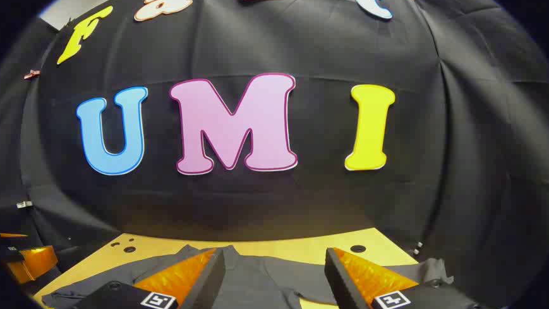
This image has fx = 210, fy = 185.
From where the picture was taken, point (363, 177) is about 60.9 cm away.
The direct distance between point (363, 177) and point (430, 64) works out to 62.9 cm.
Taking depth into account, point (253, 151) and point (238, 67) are 27.5 cm apart.
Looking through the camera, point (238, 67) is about 51.1 cm away.
